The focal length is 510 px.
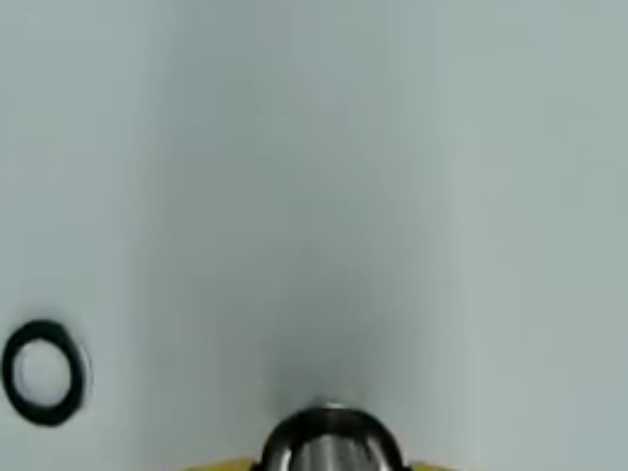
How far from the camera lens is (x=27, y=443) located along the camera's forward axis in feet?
0.46

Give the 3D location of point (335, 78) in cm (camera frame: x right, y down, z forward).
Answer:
(0.7, -5.3, 16.6)

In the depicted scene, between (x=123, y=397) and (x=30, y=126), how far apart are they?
102 mm

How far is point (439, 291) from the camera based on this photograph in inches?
5.96

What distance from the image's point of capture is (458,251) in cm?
15.4

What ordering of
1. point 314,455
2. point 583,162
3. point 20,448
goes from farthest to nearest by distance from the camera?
point 583,162
point 20,448
point 314,455

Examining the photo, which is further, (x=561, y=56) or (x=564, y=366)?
(x=561, y=56)

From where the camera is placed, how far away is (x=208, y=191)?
0.16m

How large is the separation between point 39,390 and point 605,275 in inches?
7.55

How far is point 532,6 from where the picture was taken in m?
0.17

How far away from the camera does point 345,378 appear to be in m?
0.15

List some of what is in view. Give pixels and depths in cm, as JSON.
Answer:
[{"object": "washer", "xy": [44, 373], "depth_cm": 14.5}]

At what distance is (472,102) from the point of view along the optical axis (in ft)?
0.54

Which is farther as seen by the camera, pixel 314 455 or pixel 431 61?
pixel 431 61

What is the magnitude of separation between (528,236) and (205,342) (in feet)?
0.35

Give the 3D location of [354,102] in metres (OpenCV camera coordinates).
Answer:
(0.013, -0.044, 0.164)

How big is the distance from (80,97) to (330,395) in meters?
0.13

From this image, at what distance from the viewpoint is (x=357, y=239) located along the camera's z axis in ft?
0.51
